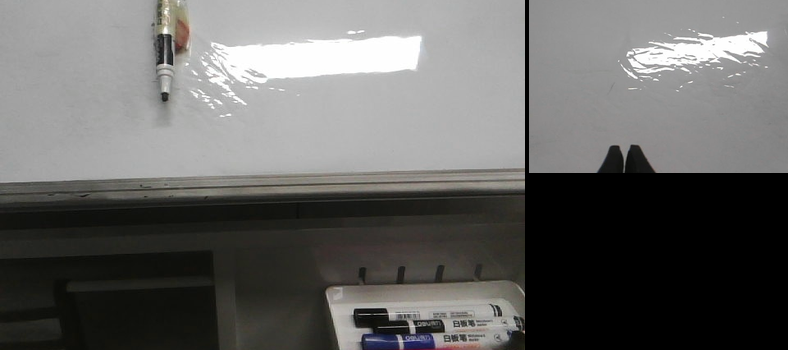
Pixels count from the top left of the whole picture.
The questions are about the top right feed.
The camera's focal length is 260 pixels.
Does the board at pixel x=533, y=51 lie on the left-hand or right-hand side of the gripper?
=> Left
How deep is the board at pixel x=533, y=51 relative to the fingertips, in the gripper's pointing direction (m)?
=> About 0.211 m
